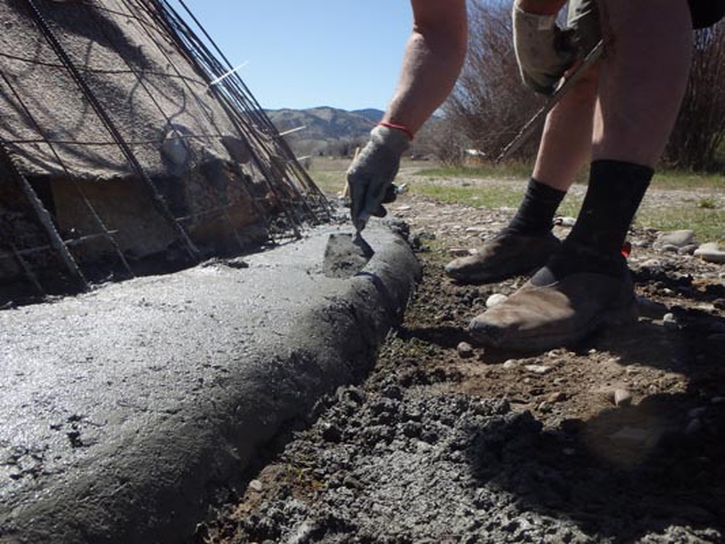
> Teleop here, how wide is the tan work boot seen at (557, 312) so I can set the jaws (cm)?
My estimate is 9.8 cm.
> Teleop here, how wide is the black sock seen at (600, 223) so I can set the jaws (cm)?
My estimate is 8.2 cm.
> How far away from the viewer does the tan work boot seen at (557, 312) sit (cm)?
Roughly 162.0 cm.
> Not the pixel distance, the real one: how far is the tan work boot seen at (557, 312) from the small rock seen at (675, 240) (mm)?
I get 1004 mm.
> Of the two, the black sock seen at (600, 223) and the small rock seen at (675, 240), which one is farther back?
It would be the small rock.
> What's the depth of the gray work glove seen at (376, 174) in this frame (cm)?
It's roughly 185.1 cm from the lens.
